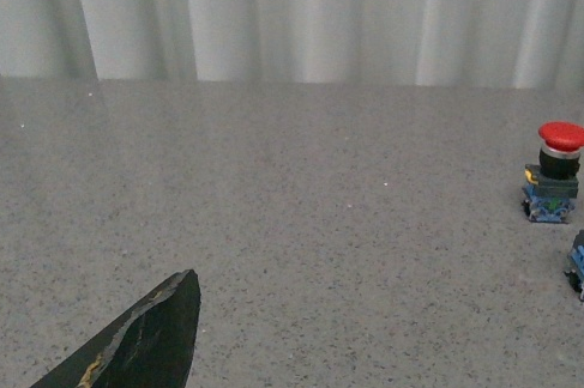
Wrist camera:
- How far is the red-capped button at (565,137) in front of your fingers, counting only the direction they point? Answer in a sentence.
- Measured along the approach axis, the fingertips are short of the red-capped button at (565,137) by 24.7 centimetres.
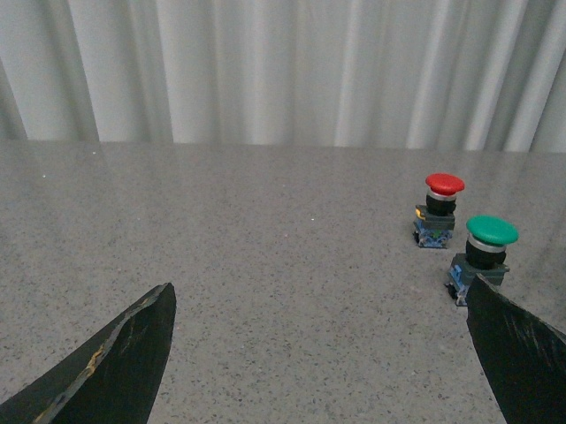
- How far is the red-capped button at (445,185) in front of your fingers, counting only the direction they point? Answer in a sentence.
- Measured along the approach axis, the fingertips are short of the red-capped button at (445,185) by 24.6 centimetres.
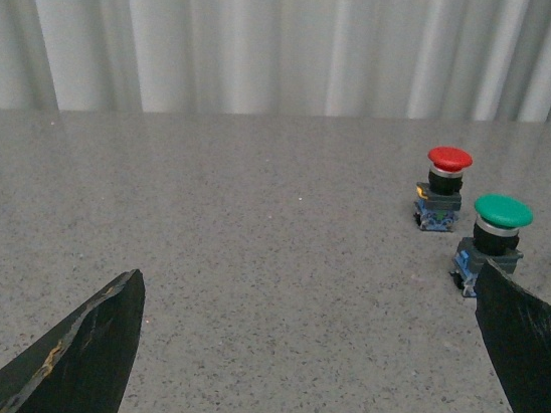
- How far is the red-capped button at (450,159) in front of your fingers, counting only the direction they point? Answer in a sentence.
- Measured along the approach axis, the fingertips are short of the red-capped button at (450,159) by 24.7 centimetres.
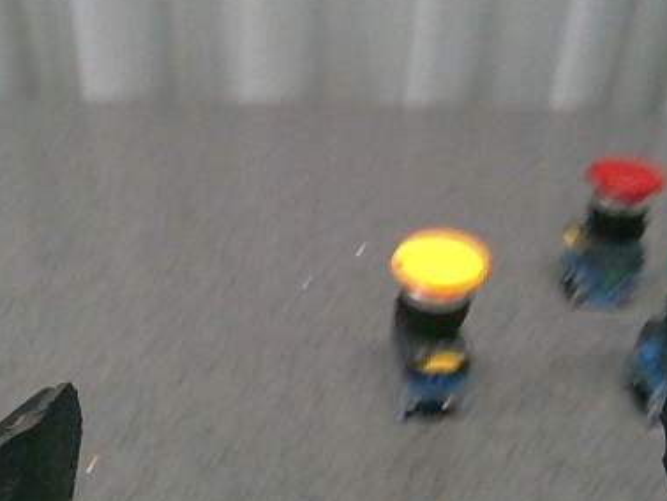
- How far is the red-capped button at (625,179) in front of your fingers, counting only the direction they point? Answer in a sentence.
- Measured along the approach axis, the fingertips are short of the red-capped button at (625,179) by 25.0 centimetres.
